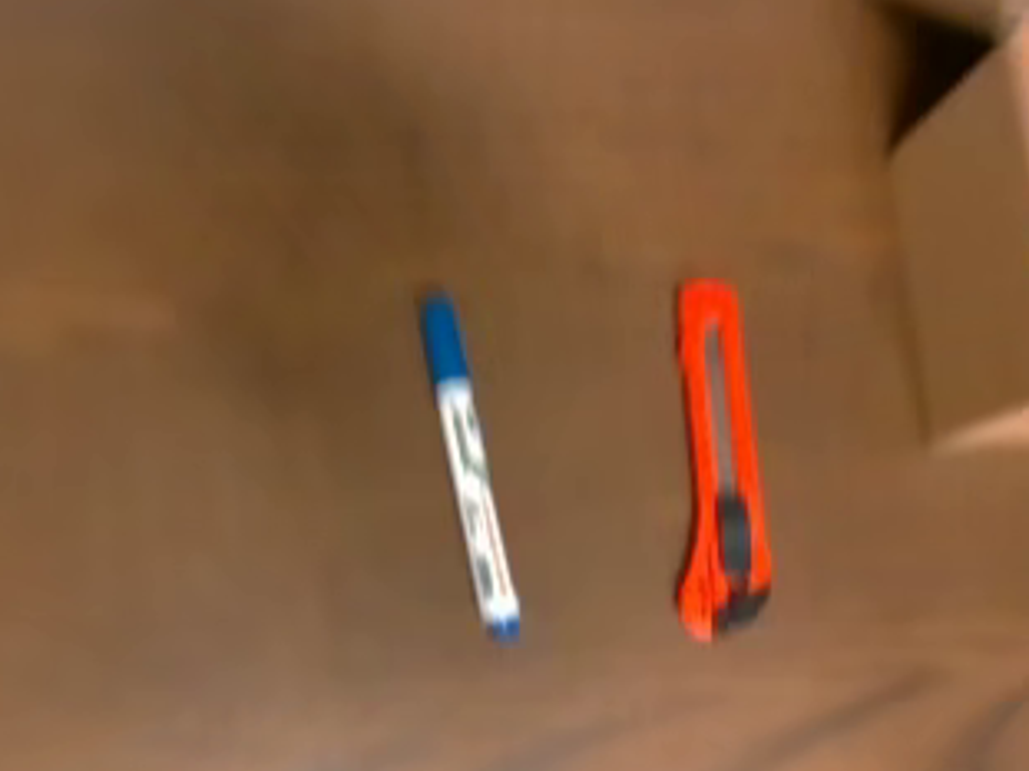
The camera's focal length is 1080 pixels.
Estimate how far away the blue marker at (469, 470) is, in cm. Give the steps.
True size ≈ 14.4 cm
Endpoints: (431, 295), (506, 641)
Size in pixels = √((506 − 431)² + (641 − 295)²) = 354 px
Distance = focal length × true size / size in pixels = 1080 × 14.4 / 354 = 43.9 cm
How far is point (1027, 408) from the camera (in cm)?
38.3
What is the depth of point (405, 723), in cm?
42.4
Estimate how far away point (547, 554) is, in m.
0.439
